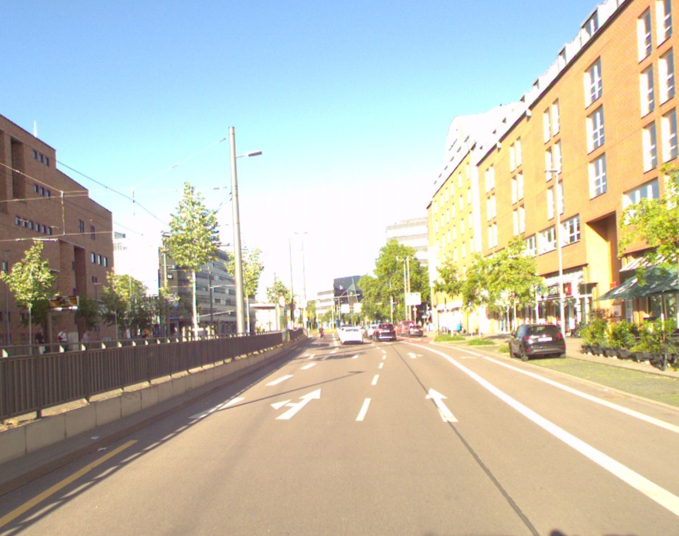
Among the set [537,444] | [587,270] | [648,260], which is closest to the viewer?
[537,444]

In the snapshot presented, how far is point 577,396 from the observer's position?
43.6ft

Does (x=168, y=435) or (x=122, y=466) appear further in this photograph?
(x=168, y=435)

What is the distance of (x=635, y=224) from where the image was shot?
675 inches

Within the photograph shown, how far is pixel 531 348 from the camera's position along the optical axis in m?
24.2

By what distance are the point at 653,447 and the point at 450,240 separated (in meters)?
71.1

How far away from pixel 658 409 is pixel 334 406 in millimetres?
6243

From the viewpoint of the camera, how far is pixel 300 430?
9.10m

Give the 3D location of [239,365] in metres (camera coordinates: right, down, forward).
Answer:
(-3.69, 3.49, 20.13)

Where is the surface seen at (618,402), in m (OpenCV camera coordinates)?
(5.88, 2.86, 12.43)

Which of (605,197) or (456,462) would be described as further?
(605,197)

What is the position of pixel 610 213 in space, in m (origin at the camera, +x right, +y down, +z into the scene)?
(15.27, -2.92, 34.39)

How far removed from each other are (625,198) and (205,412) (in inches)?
1140

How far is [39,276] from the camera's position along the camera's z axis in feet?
86.6

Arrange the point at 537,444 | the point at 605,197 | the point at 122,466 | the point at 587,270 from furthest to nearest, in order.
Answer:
the point at 587,270
the point at 605,197
the point at 537,444
the point at 122,466

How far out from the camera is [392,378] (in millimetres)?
17974

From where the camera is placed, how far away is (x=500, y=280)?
31.3 metres

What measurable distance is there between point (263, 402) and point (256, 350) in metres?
12.6

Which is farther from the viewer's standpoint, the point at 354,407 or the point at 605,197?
the point at 605,197

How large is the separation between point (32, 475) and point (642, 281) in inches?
842

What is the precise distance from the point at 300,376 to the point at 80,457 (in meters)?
12.4

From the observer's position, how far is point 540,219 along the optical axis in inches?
1779

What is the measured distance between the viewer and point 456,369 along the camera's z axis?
21.5 m
